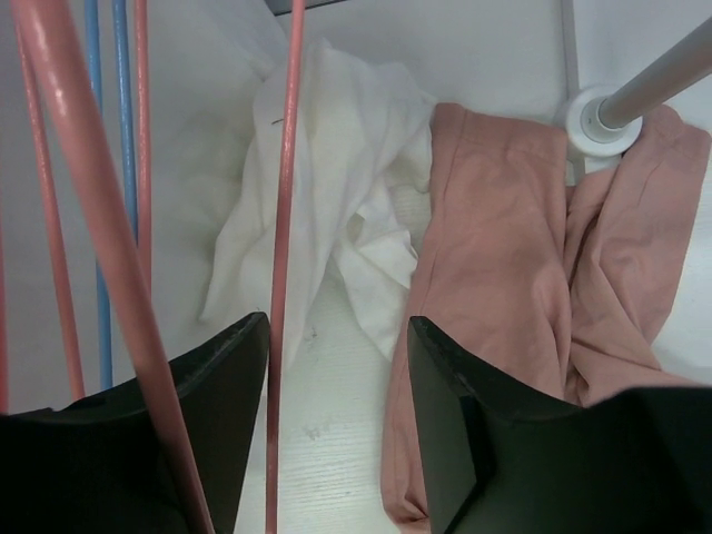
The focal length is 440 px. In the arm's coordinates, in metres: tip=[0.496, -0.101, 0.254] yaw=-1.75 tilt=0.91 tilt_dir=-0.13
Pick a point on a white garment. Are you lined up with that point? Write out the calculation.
White garment: at (364, 114)
Where the gripper would land if lowered straight down: (361, 300)
Error right in the image: about 0.006 m
Error up in the image: about 0.121 m
Image right, in the arm's axes = (cos(yaw), sin(yaw)) = (cos(-1.75), sin(-1.75)) = (-0.178, -0.984)
Image up, in the arm's axes = (-sin(yaw), cos(yaw)) = (0.984, -0.178)
Move = error right * image right + error up * image up = 0.006 * (-0.178, -0.984) + 0.121 * (0.984, -0.178) = (0.118, -0.027) m
New position = tip + move = (0.496, -0.101) + (0.118, -0.027) = (0.614, -0.128) m
Length of the move = sqrt(0.118^2 + (-0.027)^2) = 0.121 m
Lined up (within 0.02 m)? 0.121 >= 0.02, so no
